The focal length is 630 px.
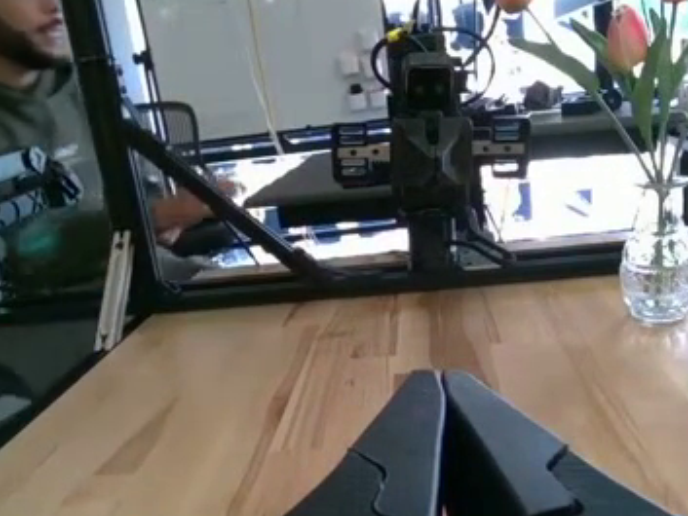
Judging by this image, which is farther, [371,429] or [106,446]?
[106,446]

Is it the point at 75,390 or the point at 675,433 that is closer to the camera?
the point at 675,433

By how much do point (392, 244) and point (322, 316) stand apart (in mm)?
224

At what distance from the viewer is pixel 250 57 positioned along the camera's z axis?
332.5cm

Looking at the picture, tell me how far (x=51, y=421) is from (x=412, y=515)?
575 millimetres

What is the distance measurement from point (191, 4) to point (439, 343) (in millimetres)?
3118

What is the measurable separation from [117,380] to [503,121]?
44.5cm

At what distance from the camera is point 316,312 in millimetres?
750

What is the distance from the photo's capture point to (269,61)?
331.9 cm

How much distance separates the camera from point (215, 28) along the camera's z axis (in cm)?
330.4

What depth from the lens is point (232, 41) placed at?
3.310m

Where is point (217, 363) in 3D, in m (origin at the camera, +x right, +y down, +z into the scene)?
(-0.125, 0.106, 0.637)

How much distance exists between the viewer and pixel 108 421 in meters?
0.545

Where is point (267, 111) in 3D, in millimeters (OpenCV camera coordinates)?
(-383, -750, 3337)

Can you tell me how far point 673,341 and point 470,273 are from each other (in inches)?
10.24

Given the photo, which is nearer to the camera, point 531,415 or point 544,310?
point 531,415

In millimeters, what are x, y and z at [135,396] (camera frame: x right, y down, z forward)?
(-190, 128, 590)

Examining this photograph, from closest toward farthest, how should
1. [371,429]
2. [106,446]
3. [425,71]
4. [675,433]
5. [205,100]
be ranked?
[371,429], [675,433], [106,446], [425,71], [205,100]

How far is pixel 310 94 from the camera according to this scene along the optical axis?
10.983 feet

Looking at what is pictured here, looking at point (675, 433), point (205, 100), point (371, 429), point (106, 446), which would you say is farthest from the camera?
point (205, 100)

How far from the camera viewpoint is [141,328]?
2.536ft

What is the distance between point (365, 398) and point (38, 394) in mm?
324

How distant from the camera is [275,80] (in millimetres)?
3339
